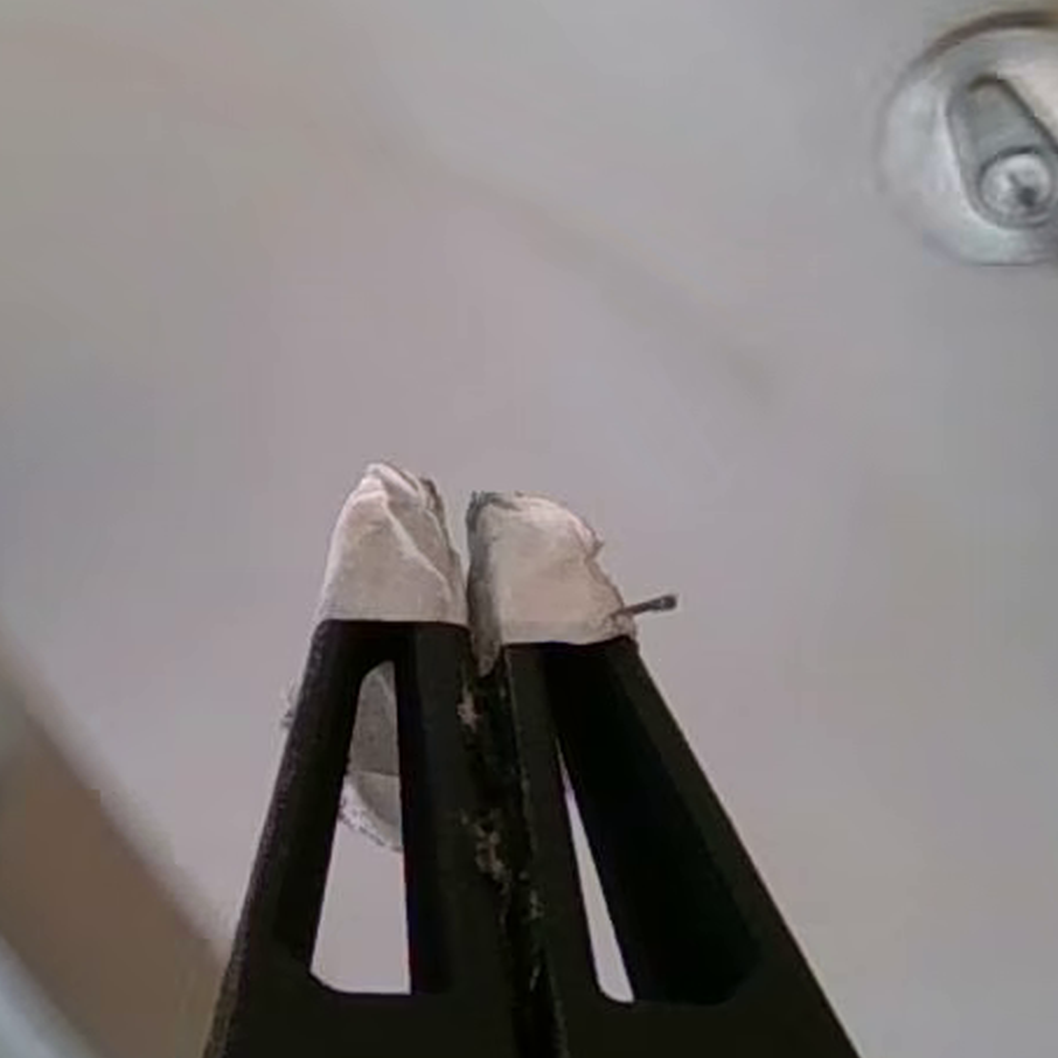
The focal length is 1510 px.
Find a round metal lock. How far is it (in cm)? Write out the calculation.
Position in the image: (1005, 143)
Endpoints: (945, 40), (1053, 258)
Size in the image = √((1053 − 945)² + (258 − 40)²) = 243 px
True size ≈ 5.5 cm
Distance = focal length × true size / size in the image = 1510 × 5.5 / 243 = 34.2 cm
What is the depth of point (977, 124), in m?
0.334
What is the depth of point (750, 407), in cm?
38.6
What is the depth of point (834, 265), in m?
0.361
